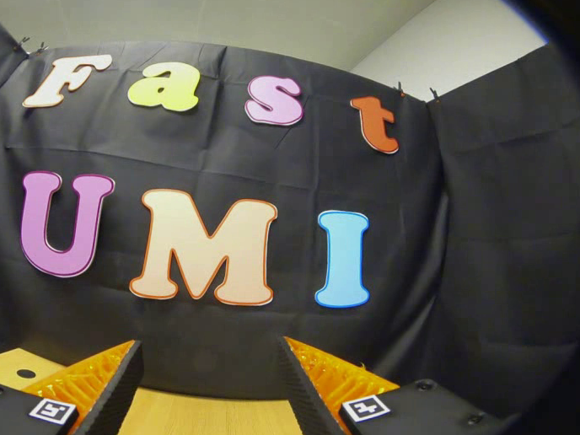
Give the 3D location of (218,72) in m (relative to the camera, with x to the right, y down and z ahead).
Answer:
(-0.216, -0.600, 0.824)

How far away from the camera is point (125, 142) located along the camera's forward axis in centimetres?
62.9

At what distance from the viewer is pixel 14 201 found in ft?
1.49

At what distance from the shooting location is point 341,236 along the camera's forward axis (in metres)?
0.81

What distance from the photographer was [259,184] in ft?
2.52

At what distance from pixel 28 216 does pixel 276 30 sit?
2.31 metres

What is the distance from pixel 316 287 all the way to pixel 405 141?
0.75m

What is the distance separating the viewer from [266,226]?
0.74 metres

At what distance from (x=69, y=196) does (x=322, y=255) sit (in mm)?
734

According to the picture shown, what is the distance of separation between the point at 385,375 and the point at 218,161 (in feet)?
3.33

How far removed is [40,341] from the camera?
423 millimetres

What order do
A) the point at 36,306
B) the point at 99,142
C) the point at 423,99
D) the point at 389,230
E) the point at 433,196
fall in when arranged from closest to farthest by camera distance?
the point at 36,306 < the point at 99,142 < the point at 389,230 < the point at 433,196 < the point at 423,99

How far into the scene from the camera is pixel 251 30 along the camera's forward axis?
176.6cm

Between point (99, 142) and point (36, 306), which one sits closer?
point (36, 306)

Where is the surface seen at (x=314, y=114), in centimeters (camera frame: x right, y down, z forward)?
(10.5, -41.1, 90.3)

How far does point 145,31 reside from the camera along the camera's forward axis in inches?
62.20

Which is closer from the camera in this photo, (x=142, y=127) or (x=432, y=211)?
(x=142, y=127)

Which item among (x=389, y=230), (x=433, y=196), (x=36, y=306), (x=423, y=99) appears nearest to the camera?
(x=36, y=306)

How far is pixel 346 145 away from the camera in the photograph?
909mm

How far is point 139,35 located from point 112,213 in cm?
227.2

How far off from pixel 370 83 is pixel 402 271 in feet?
2.90

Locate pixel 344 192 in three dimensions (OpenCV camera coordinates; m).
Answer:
(0.178, -0.089, 0.858)
